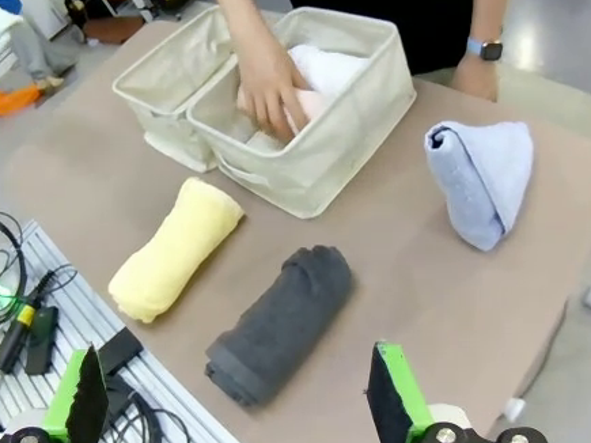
Is the gripper opening of 0.16 metres too narrow to fit around the yellow roll at x=175, y=247? (Y/N)
=> N
hey, in this photo is the dark grey roll at x=280, y=324 on the left or right side of the yellow roll at x=175, y=247?
=> right
For reaching the yellow roll at x=175, y=247, does the dark grey roll at x=280, y=324 go up or down in the picture?
=> up
